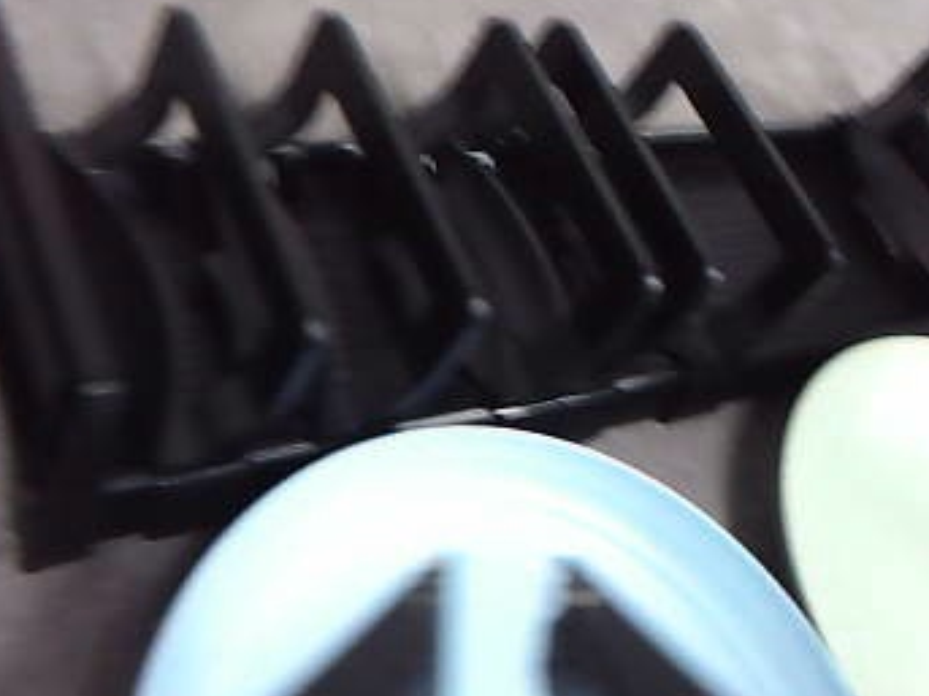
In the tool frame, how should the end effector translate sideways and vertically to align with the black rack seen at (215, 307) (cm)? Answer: left: 8.0 centimetres and down: 3.7 centimetres
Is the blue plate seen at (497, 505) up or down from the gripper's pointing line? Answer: down
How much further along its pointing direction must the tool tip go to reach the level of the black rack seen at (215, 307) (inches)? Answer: approximately 8.3 inches
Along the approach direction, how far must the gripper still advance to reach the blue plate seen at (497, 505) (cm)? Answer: approximately 20.6 centimetres
